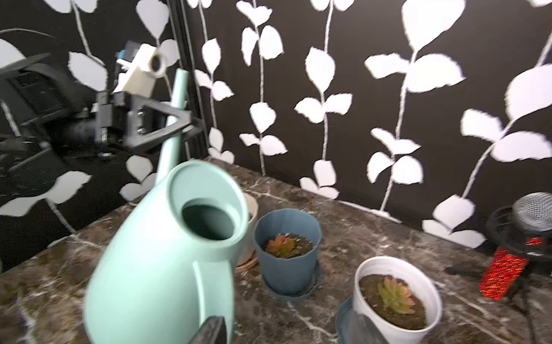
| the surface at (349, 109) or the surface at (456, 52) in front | surface at (456, 52) |
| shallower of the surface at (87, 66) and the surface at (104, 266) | surface at (104, 266) |
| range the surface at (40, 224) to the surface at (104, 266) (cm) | 67 |
